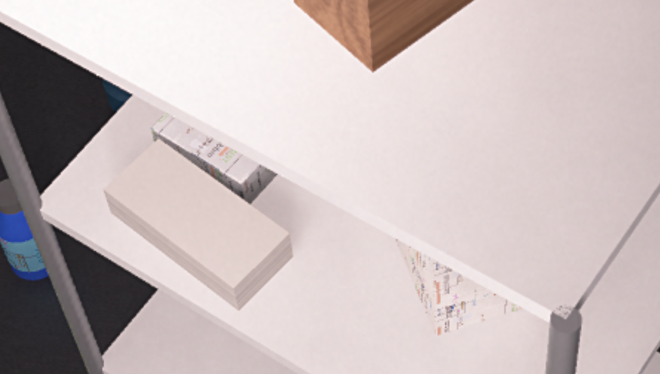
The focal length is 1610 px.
Q: Is it the point at (426,0) or the point at (33,276) that's farther from the camera? Reply in plain English.
A: The point at (33,276) is more distant.
Q: Along the viewing direction, how far away is the point at (49,250)? Reply in plain English.
A: That's 104.0 cm.
Q: Find the distance between the point at (33,276) and the point at (261,187). Reply in plain English.
A: Around 55.2 cm.
